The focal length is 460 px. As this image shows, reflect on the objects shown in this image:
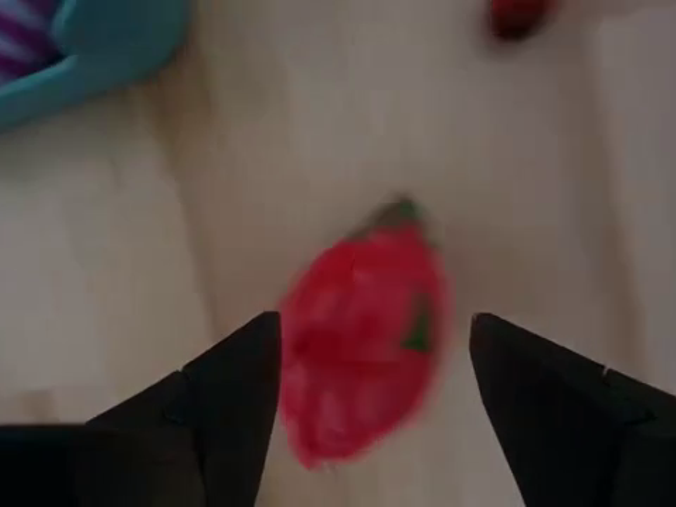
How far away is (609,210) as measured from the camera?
0.141 m

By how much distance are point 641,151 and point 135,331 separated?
0.175m

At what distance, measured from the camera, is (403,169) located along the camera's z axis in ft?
0.478

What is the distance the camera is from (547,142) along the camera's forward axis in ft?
0.462

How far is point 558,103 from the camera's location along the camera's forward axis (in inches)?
5.48

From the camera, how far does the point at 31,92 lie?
0.127 metres

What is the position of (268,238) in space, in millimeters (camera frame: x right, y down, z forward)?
(-23, -5, 152)

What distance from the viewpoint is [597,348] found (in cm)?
14.6

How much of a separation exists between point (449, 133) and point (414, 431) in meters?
0.099

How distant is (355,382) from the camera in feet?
0.388

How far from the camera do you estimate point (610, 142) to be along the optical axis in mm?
139

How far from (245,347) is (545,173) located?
10.9cm

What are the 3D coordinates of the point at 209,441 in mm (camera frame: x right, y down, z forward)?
(-17, 25, 61)

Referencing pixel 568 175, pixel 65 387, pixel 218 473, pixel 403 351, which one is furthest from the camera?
pixel 65 387

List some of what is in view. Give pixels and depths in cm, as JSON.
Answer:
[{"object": "red strawberry-like toy", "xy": [361, 345], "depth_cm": 11.7}]

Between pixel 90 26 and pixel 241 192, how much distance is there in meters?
0.061

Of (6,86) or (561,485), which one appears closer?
(561,485)

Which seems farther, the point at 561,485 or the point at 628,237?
the point at 628,237
